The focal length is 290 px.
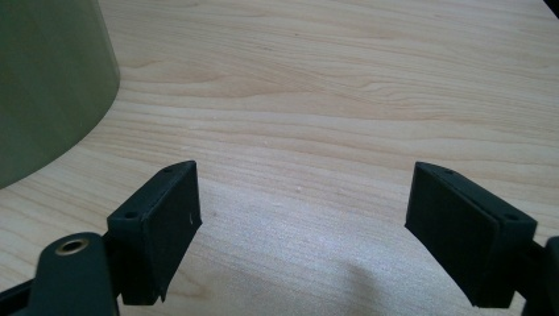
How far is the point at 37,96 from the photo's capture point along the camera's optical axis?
126mm

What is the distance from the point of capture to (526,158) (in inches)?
6.49

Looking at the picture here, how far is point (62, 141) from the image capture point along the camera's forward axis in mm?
145

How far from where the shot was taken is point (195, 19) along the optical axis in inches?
9.72

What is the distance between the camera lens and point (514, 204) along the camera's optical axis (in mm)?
144

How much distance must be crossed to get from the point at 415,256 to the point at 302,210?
0.053 meters

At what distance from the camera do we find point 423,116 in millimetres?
183

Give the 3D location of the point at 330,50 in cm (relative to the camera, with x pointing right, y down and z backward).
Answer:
(4.0, -8.5, -22.6)

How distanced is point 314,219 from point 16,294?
4.06 inches

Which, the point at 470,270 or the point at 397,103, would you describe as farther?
the point at 397,103

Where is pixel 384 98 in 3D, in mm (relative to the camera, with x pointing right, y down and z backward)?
(71, -40, -192)

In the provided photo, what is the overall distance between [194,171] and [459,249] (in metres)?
0.079

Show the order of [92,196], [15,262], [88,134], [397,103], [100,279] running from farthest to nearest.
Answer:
[397,103] > [88,134] > [92,196] > [15,262] > [100,279]

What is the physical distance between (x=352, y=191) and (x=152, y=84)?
0.470 feet

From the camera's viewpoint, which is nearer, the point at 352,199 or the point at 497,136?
the point at 352,199

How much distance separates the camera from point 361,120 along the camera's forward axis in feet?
0.581

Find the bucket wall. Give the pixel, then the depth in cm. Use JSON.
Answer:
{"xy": [45, 84], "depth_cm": 12.7}

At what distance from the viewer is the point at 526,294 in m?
0.061
